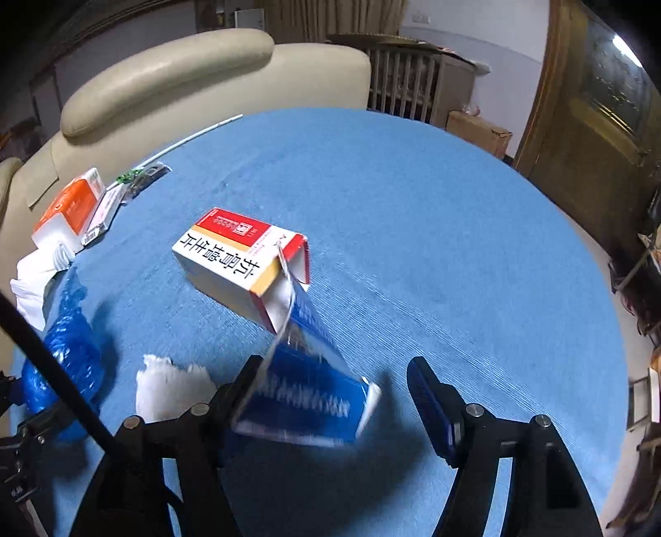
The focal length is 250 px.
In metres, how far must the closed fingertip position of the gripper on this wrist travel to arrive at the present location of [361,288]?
0.067

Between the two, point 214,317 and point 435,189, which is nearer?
point 214,317

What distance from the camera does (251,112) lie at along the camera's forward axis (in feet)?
1.569

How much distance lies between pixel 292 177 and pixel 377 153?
0.435 feet

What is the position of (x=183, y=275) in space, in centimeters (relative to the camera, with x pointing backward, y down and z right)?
(-18.6, -1.3, -12.6)

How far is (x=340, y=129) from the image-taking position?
37.6 cm

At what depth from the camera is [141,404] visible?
88 mm

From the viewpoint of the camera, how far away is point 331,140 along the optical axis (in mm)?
342

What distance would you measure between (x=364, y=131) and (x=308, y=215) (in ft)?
0.857

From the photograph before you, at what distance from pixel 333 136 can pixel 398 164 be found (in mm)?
131

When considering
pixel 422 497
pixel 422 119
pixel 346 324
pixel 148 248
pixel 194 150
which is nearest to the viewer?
pixel 422 497

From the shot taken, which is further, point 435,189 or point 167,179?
point 167,179

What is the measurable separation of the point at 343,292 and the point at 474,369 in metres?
0.106

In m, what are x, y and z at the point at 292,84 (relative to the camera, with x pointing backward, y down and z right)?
(-0.485, -0.527, -0.106)

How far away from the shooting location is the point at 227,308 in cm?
16.9

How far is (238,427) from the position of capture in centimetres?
6.8

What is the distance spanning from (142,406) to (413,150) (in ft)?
1.381

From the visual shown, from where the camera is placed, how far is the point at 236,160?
30.8cm

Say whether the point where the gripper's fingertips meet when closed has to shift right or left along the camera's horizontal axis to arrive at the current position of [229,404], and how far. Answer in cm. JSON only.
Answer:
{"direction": "left", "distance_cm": 3.6}

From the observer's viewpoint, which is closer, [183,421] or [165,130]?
[183,421]

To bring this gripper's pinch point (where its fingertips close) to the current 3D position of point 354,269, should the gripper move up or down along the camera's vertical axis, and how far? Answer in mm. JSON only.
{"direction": "up", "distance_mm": 53}

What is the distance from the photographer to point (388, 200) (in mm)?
246

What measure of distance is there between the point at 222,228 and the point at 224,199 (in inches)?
4.92

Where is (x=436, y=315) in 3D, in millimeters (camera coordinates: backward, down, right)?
(-169, 17, 72)

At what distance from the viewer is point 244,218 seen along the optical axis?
0.509ft

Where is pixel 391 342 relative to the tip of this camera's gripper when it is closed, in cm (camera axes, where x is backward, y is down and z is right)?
(-2.8, -0.4, 3.6)

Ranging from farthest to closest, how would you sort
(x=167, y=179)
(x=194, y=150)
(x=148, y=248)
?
(x=194, y=150), (x=167, y=179), (x=148, y=248)
